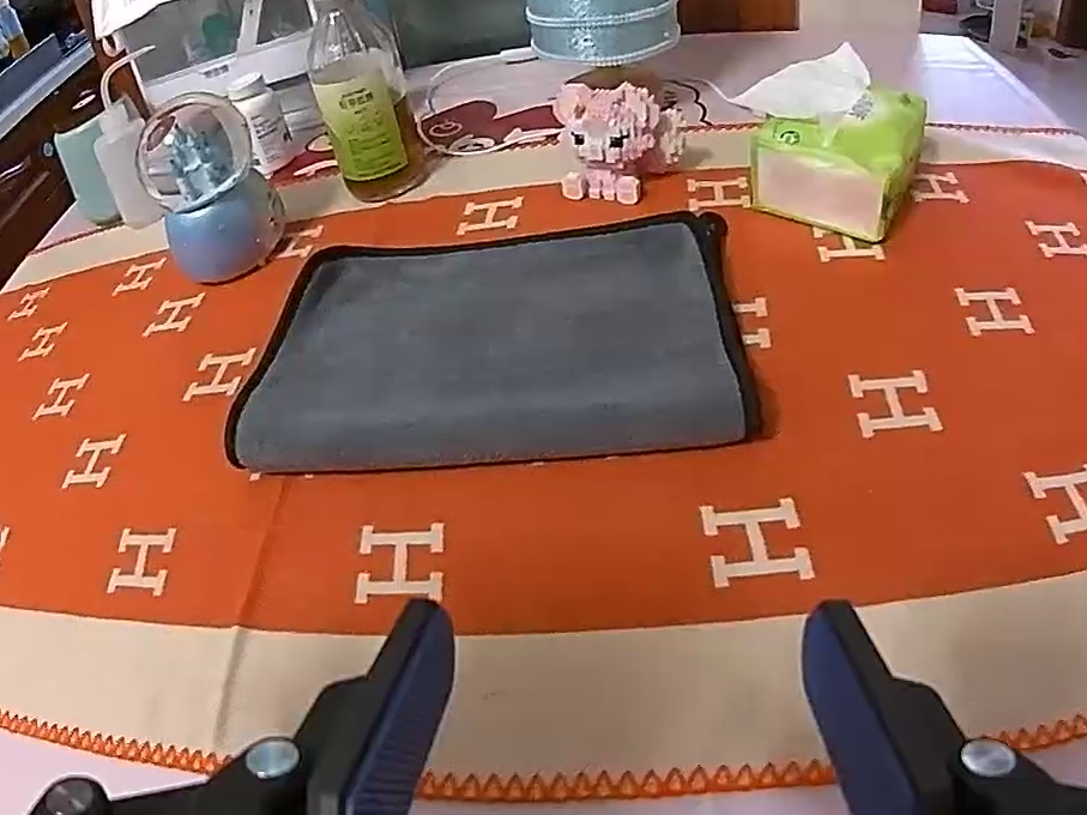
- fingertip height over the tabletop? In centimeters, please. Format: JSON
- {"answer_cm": 17.8}
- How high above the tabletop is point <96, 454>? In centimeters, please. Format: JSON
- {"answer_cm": 0.0}
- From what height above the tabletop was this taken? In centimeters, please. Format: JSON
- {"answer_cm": 30.0}
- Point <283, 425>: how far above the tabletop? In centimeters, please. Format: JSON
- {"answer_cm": 2.9}
